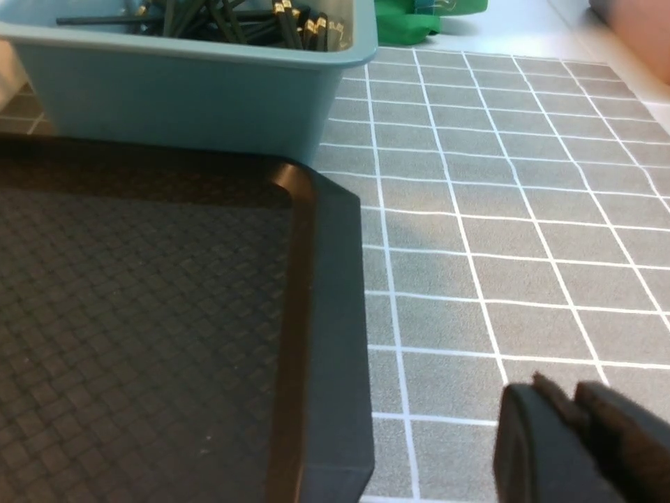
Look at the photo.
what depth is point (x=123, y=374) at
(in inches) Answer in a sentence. The distance between the lens and point (x=123, y=374) is 10.9 inches.
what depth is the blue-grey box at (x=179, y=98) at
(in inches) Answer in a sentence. The distance between the lens and the blue-grey box at (x=179, y=98) is 14.8 inches.
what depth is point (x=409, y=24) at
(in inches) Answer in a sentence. The distance between the lens and point (x=409, y=24) is 23.9 inches.
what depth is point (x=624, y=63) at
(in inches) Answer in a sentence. The distance between the lens and point (x=624, y=63) is 25.5 inches.
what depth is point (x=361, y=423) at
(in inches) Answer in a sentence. The distance between the lens and point (x=361, y=423) is 9.2 inches.
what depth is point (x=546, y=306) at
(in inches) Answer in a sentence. The distance between the lens and point (x=546, y=306) is 13.5 inches.
